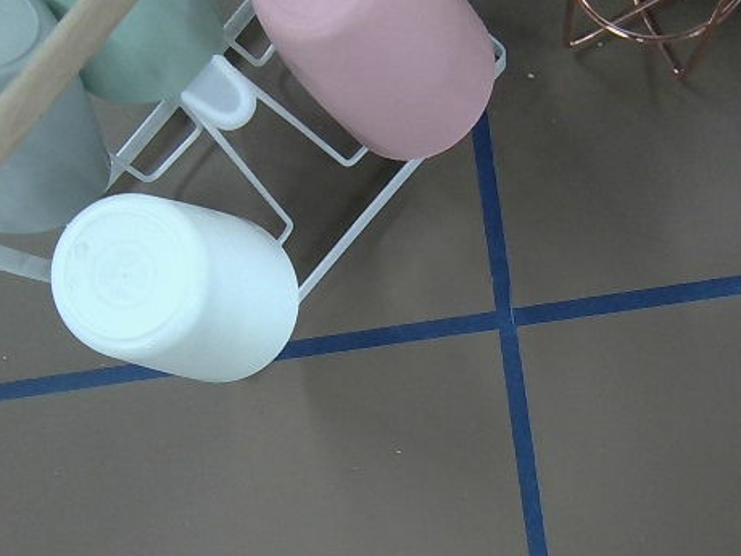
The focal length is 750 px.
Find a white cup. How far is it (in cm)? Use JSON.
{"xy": [176, 287], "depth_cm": 25.4}
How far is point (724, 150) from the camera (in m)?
0.390
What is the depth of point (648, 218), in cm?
39.4
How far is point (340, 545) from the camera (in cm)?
41.2
